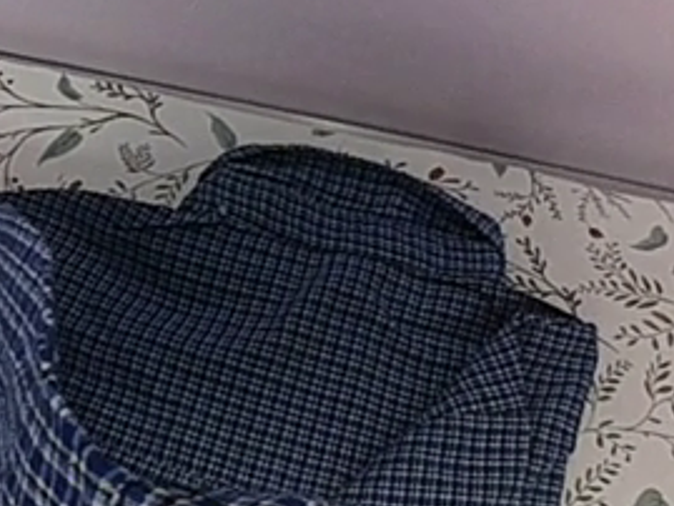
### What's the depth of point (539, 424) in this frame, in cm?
41.4 centimetres

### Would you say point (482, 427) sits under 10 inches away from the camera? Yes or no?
no

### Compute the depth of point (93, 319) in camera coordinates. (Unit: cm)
42.2 centimetres

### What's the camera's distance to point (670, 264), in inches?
19.5 inches

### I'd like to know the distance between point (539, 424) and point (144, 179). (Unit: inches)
10.4 inches

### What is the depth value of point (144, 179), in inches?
19.5 inches

